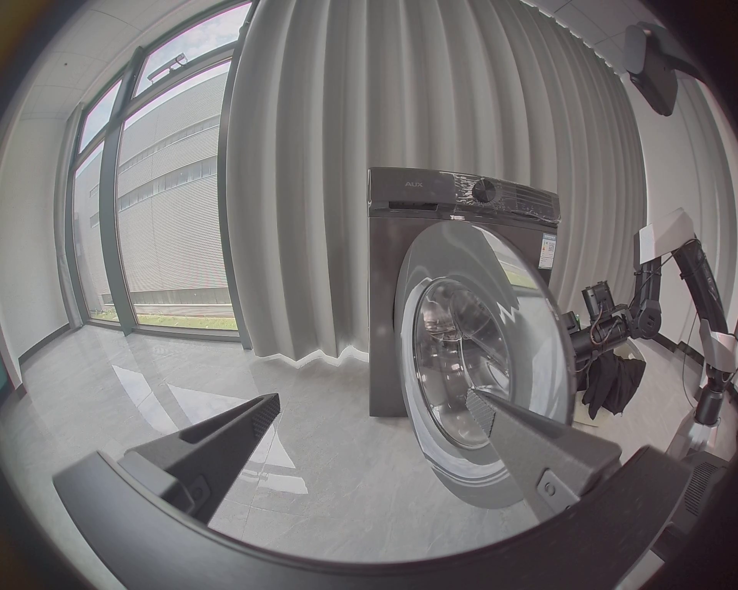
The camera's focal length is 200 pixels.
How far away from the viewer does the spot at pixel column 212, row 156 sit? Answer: Somewhere near 83.7 cm.
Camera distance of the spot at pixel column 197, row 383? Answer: About 79.9 cm.
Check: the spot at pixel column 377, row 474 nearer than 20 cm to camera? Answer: No.
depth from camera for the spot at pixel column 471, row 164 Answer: Approximately 79.8 cm.
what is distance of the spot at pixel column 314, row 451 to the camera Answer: Depth: 56.4 cm.
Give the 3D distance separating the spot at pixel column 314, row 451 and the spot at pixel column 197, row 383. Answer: ~75.5 cm
